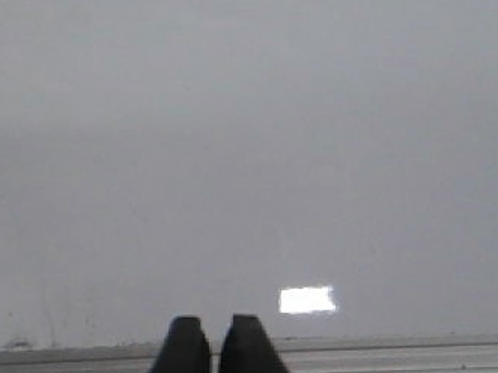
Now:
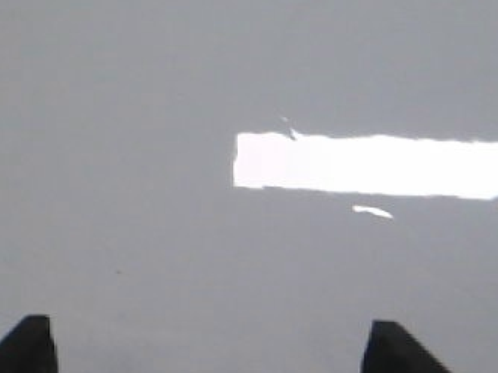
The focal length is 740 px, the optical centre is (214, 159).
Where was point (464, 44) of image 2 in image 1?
out of view
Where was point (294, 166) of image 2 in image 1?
out of view
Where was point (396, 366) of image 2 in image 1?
on the gripper
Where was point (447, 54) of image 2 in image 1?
out of view
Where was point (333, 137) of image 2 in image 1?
out of view
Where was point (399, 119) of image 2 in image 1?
out of view
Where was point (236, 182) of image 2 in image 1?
out of view
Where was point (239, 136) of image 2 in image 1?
out of view
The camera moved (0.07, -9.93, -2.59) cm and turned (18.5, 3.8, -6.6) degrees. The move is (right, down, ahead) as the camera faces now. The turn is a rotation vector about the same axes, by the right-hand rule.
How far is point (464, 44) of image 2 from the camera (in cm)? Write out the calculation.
Same point in image 1: out of view, so can't triangulate
Depth by eye ≈ 28.5 cm
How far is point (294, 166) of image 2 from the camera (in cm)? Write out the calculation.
Same point in image 1: out of view, so can't triangulate
Depth by eye ≈ 26.3 cm
